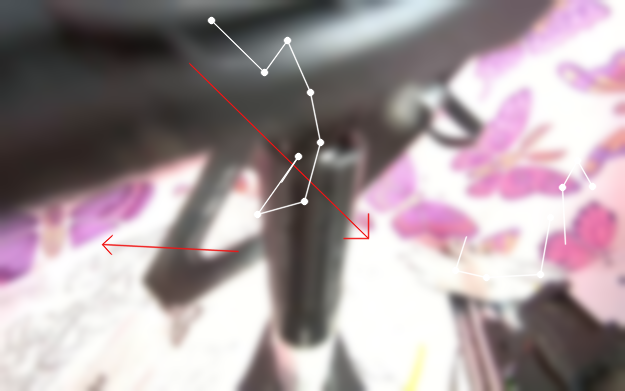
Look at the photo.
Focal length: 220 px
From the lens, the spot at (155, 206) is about 0.598 meters away.
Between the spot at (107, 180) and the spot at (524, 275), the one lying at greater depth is the spot at (524, 275).
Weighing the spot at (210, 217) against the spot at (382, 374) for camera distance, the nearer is the spot at (210, 217).
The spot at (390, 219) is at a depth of 0.589 meters.
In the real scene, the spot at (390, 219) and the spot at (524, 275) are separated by 0.278 meters, point to point.
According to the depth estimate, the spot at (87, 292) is 0.364 meters from the camera.
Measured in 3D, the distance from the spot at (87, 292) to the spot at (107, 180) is 0.488 meters.
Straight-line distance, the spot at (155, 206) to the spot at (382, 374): 0.619 meters.
